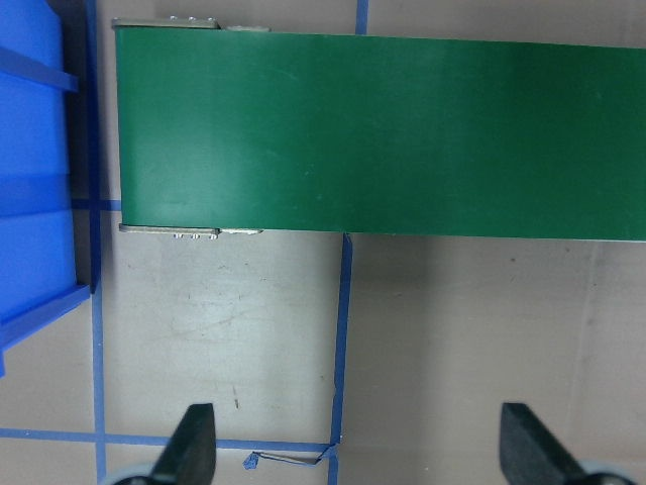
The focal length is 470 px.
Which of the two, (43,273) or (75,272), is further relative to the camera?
(75,272)

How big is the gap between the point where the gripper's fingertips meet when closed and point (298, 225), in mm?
228

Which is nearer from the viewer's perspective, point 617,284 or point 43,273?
point 43,273

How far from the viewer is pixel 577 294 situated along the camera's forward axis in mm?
459

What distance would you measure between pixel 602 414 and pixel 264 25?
19.89 inches

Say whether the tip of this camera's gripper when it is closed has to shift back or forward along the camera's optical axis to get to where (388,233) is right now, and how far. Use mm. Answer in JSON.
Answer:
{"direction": "forward", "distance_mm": 214}

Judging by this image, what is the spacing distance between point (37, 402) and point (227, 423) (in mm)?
191

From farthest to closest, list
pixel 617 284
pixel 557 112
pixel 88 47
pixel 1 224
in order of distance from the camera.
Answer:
pixel 617 284 > pixel 88 47 > pixel 557 112 > pixel 1 224

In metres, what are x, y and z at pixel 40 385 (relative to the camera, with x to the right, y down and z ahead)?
(-0.284, 0.141, 0.465)

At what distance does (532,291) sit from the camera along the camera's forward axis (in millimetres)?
458

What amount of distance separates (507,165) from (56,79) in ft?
1.217

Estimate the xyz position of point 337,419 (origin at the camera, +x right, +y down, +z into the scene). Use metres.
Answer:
(0.012, 0.178, 0.475)

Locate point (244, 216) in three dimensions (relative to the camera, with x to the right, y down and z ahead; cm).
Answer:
(-6.4, -2.2, 37.2)

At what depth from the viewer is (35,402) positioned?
0.468 metres

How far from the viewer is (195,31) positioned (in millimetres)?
351

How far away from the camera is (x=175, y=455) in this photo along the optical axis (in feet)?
0.377

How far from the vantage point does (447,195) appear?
14.66 inches

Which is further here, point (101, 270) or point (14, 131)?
point (101, 270)

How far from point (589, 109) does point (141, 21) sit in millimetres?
349

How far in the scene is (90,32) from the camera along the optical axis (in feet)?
1.358

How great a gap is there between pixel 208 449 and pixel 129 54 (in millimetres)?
317

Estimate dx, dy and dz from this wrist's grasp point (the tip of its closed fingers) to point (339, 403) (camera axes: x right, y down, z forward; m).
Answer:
(0.002, 0.103, 0.313)

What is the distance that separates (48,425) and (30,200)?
0.807 ft

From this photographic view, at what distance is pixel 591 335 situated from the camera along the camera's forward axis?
467mm

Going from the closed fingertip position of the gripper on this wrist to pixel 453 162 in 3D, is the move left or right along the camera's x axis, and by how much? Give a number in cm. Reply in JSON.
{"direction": "right", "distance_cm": 8.9}

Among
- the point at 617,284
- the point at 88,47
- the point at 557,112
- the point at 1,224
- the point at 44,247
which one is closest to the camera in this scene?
the point at 1,224

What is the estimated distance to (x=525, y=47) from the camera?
1.172 feet
